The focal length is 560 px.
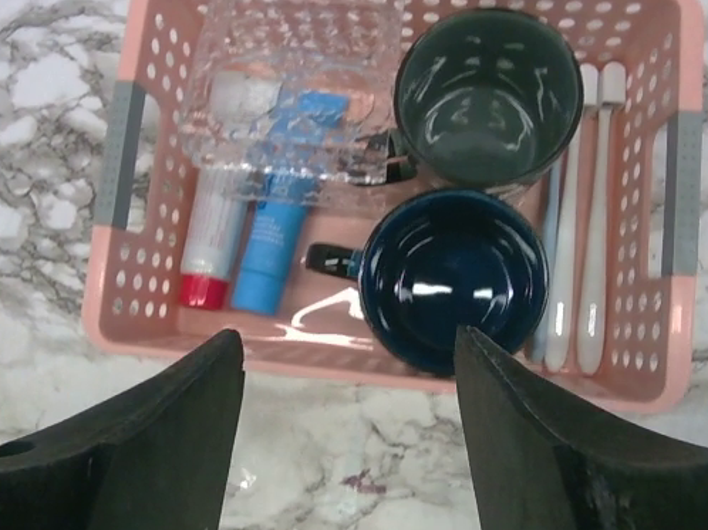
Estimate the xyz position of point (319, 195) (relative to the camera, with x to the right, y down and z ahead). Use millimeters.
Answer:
(-21, -43, 346)

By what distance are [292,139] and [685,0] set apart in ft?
0.67

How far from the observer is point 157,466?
89 mm

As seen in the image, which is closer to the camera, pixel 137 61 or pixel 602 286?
pixel 137 61

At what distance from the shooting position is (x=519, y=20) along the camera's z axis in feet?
0.88

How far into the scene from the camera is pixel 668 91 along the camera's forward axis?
276 millimetres

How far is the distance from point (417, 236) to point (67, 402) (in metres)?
0.26

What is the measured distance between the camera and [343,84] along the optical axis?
1.165ft

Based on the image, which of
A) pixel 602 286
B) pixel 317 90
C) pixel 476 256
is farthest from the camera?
pixel 317 90

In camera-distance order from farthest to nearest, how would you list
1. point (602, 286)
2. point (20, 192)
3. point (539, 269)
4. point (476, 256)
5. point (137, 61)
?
point (20, 192)
point (602, 286)
point (137, 61)
point (476, 256)
point (539, 269)

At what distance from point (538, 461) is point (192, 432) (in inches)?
2.50

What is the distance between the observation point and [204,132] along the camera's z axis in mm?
277

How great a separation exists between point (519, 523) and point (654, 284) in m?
0.23

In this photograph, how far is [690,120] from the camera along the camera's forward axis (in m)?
0.26

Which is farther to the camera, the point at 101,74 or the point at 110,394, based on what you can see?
the point at 101,74

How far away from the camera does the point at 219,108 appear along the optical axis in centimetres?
36.4

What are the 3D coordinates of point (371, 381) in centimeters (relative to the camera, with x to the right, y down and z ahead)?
(0.8, 5.5, 26.5)

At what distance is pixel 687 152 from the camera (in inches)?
10.16

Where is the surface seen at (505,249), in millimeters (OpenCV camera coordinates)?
(73, -8, 268)

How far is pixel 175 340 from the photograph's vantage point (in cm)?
32.1

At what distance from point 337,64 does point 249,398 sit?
221mm

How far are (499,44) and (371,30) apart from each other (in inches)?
3.41
